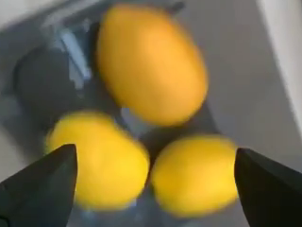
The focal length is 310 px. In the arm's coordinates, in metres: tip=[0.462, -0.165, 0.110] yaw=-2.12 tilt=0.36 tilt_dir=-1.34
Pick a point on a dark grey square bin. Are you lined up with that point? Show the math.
Dark grey square bin: pixel (242, 19)
Where the gripper would land: (117, 125)
Gap right in the image ~ 0.101 m
Gap up in the image ~ 0.070 m
Image right, in the arm's axes = (cos(yaw), sin(yaw)) = (cos(-2.12), sin(-2.12)) = (-0.522, -0.853)
Image up, in the arm's axes = (-sin(yaw), cos(yaw)) = (0.853, -0.522)
Move = gap right * image right + gap up * image up = 0.101 * (-0.522, -0.853) + 0.070 * (0.853, -0.522) = (0.007, -0.123) m
New position = tip + move = (0.462, -0.165) + (0.007, -0.123) = (0.469, -0.288) m
Length of the move = sqrt(0.007**2 + (-0.123)**2) = 0.123 m
Lined up (within 0.02 m)? 0.123 >= 0.02, so no
